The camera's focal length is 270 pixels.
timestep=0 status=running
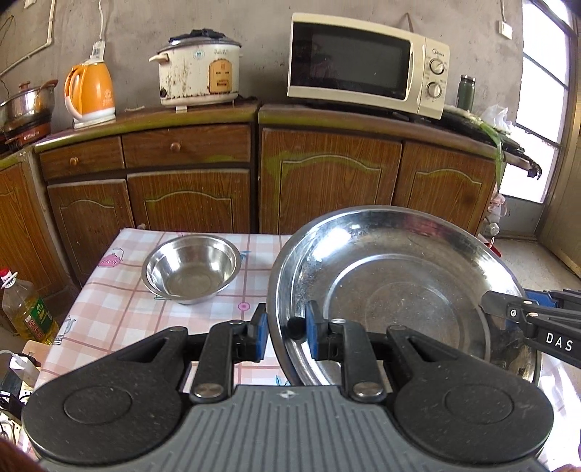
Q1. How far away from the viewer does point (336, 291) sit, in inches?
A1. 7.7

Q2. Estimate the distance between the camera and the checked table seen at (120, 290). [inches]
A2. 16.4

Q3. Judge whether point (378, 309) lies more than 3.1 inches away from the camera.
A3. yep

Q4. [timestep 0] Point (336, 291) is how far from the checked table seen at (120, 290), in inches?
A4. 16.0

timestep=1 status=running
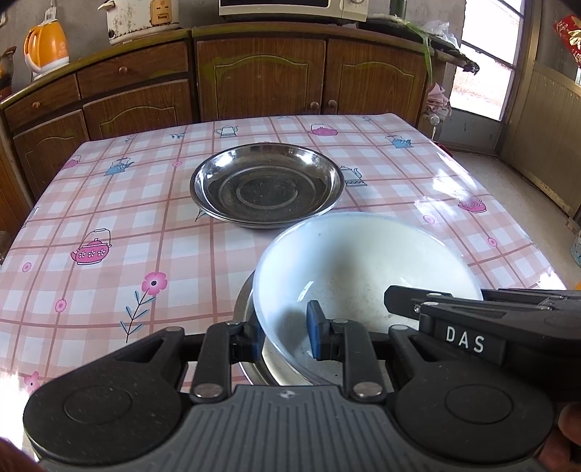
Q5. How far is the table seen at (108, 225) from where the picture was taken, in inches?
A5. 12.4

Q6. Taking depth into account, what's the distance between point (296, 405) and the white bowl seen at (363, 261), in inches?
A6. 5.2

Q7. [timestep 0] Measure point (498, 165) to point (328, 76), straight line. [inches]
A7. 22.2

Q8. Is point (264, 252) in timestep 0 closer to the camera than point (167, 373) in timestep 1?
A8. nope

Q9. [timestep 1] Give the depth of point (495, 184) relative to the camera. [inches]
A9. 52.0

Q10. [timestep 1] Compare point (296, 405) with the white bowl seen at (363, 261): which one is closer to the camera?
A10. point (296, 405)

